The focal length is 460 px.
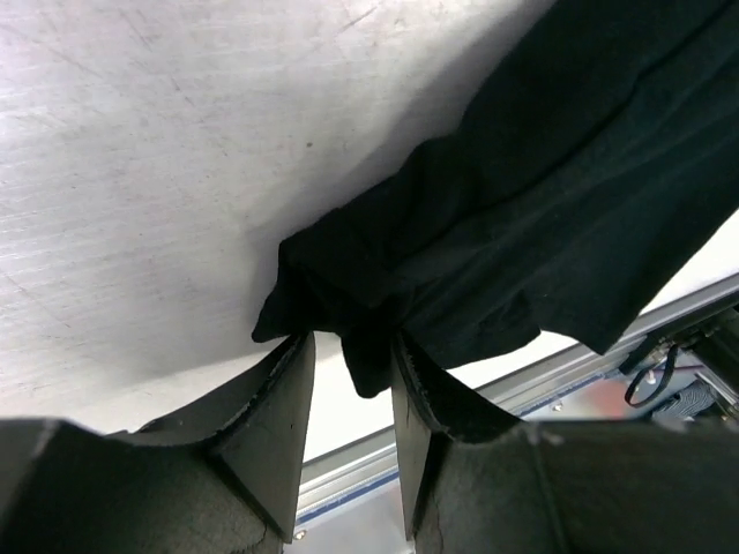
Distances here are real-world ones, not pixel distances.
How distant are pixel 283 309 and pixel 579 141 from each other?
9.3 centimetres

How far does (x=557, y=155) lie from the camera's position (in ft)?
0.393

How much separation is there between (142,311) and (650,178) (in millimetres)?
174

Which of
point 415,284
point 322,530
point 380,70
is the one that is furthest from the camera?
point 322,530

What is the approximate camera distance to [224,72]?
8.0cm

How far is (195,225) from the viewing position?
0.328 ft

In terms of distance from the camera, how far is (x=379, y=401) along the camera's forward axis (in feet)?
0.721

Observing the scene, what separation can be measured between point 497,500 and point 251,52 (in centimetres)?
7.8

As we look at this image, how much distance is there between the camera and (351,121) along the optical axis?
0.099 meters

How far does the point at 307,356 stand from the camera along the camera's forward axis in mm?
131

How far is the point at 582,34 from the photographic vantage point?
10.4cm

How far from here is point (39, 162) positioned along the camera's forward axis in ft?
0.252

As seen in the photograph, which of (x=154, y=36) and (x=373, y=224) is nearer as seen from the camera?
(x=154, y=36)

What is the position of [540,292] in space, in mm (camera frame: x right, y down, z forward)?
(76, 5, 199)

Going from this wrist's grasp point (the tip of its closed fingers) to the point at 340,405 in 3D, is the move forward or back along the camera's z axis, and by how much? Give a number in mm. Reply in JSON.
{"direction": "forward", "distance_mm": 53}

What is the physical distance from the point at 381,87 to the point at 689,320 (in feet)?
1.312

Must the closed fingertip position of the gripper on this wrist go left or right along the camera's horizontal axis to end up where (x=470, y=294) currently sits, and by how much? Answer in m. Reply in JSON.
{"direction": "right", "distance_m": 0.042}

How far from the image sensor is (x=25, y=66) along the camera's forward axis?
0.219 ft

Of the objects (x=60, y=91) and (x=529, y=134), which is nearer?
(x=60, y=91)

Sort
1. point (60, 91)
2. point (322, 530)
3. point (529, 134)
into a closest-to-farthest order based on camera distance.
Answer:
point (60, 91) → point (529, 134) → point (322, 530)

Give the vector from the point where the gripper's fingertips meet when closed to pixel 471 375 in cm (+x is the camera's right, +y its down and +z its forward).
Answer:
(6.3, 3.5, 10.3)

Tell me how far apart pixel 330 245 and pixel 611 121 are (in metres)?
0.081

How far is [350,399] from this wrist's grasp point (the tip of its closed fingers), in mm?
65

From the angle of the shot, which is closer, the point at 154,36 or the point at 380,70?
the point at 154,36

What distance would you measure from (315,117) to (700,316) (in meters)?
0.420

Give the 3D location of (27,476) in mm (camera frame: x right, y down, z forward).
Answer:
(-23, 13, 31)

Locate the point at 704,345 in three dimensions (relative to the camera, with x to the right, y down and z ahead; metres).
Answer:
(0.313, 0.059, 0.415)
